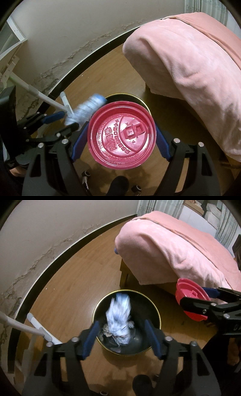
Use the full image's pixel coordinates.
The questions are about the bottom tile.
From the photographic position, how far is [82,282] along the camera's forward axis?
636 mm

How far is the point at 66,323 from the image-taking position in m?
0.489

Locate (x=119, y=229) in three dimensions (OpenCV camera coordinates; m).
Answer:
(-0.017, -1.090, 1.174)

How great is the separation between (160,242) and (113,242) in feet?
2.908

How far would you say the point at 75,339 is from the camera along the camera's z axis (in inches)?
3.05

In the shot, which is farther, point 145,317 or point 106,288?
point 106,288

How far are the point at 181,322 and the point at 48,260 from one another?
115.5 cm

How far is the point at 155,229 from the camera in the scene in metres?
0.292

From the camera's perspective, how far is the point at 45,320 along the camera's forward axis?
18.27 inches

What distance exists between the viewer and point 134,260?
312 mm

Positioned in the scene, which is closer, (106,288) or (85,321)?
(85,321)

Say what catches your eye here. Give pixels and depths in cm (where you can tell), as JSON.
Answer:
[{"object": "wooden floor", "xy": [72, 284], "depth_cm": 61.8}, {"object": "crumpled silvery-blue wrapper", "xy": [118, 317]}, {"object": "pink blanket", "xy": [173, 249], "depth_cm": 23.9}, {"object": "round black bin", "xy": [155, 308], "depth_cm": 33.5}, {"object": "red plastic lid", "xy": [188, 295]}]

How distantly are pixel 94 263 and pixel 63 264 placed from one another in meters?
0.310

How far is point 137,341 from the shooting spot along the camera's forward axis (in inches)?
17.46

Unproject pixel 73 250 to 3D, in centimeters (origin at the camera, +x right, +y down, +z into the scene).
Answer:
(-46.9, -46.9, 75.0)

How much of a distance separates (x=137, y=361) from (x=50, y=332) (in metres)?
0.572

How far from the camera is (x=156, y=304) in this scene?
2.056 feet

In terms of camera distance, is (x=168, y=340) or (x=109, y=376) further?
(x=109, y=376)
